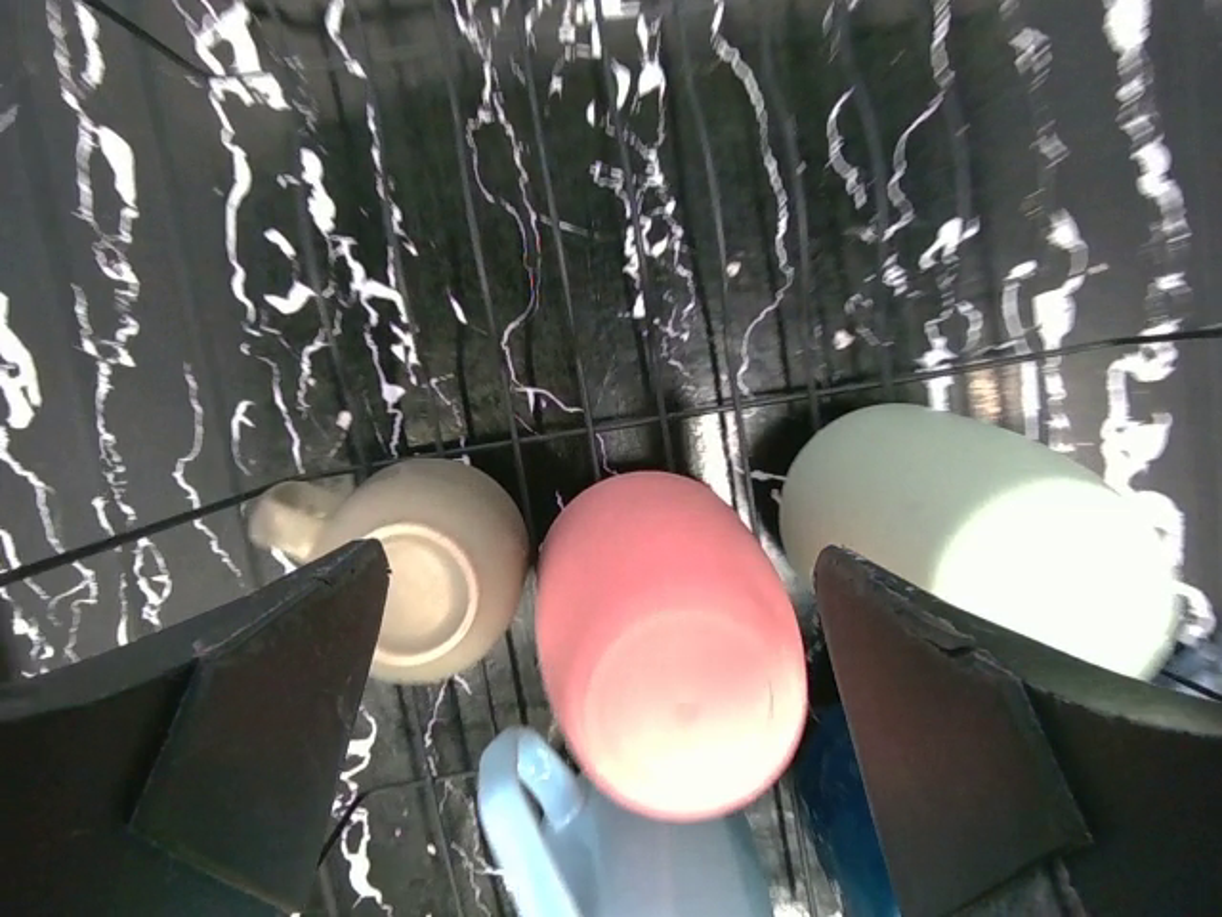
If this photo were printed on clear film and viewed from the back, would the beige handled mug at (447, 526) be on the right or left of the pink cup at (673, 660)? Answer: right
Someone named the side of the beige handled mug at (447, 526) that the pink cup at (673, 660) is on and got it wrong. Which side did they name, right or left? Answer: left
